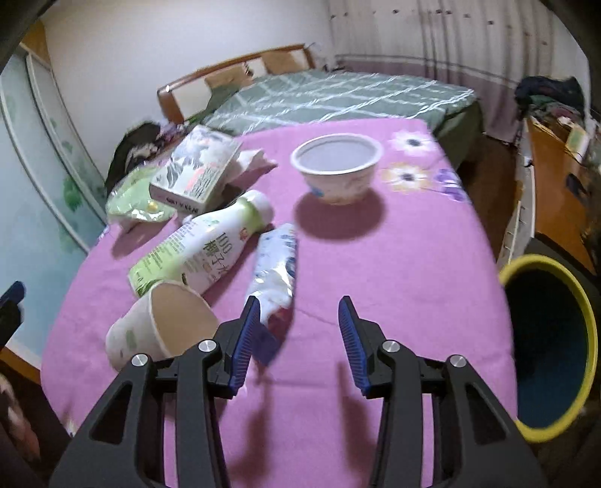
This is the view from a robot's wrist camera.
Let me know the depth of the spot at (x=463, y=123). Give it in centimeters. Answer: 97.1 cm
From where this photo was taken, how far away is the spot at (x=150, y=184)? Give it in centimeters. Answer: 21.1 cm
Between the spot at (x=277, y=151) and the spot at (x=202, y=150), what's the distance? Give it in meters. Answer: 0.133 m
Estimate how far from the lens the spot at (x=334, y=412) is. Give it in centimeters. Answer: 11.7 cm
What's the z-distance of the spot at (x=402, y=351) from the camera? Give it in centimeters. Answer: 7.1 cm
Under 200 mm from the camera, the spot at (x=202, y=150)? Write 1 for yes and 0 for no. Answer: 0
